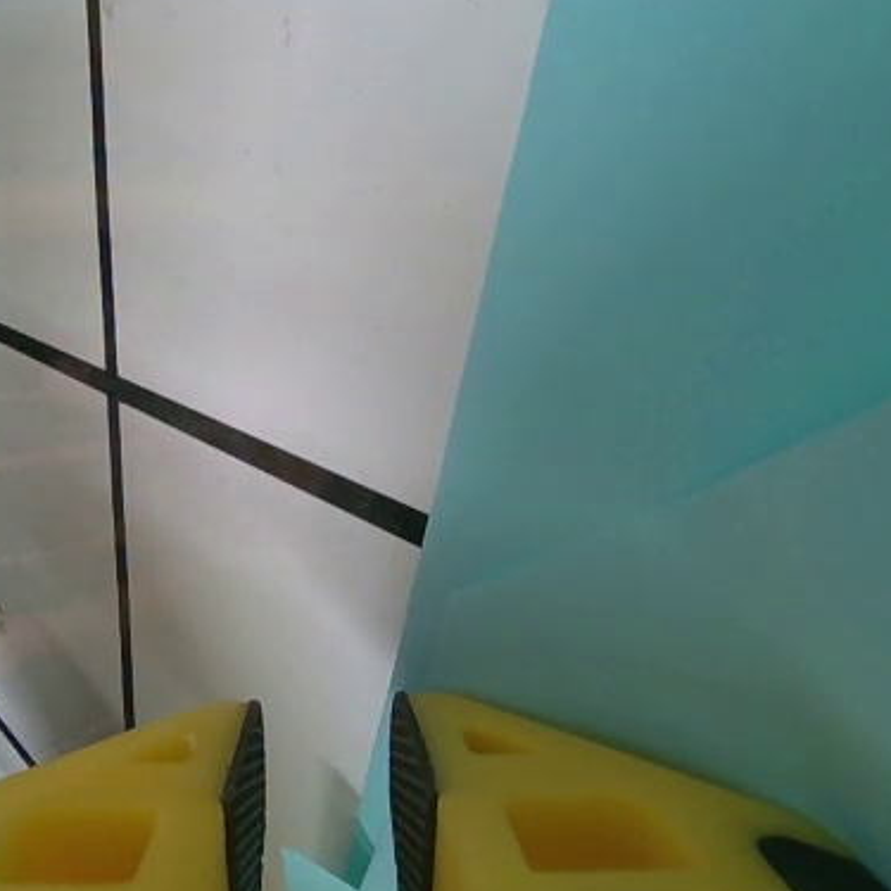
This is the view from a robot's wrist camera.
Centering the tool tip on the paper at (763, 343) calls for a sideways translation of 3.0 centimeters right.
To be aimed dead at the paper at (763, 343), I should move in my camera view up.
